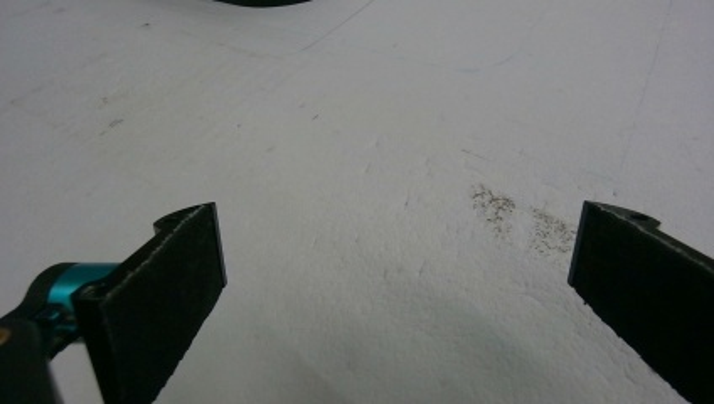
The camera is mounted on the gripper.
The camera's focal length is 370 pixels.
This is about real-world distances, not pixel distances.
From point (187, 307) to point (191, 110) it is 17.8 centimeters.
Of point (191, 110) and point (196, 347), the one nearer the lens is point (196, 347).
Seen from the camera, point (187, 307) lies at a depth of 7.8 centimeters.
